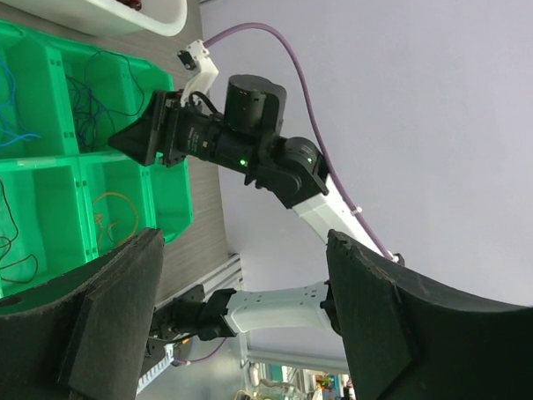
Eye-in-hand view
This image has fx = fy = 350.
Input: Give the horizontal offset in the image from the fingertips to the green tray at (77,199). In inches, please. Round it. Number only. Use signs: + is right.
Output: -8
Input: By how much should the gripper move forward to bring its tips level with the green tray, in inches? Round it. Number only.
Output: 7
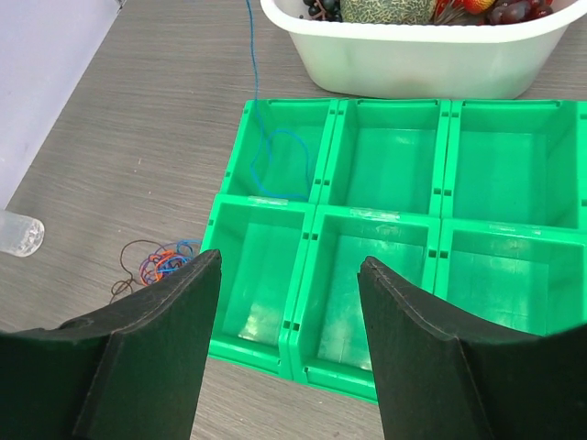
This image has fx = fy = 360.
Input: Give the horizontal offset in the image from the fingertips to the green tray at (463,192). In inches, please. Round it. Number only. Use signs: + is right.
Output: 8
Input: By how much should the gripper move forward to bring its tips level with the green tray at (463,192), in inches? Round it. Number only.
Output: 8
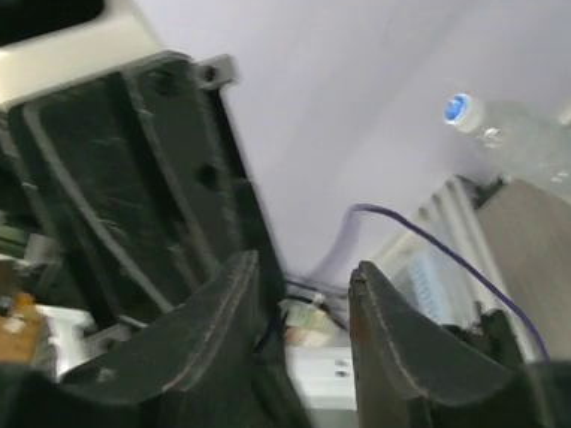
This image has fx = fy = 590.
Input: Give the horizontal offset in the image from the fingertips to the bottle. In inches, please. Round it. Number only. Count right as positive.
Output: 8
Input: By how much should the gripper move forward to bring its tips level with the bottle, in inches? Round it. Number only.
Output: 11
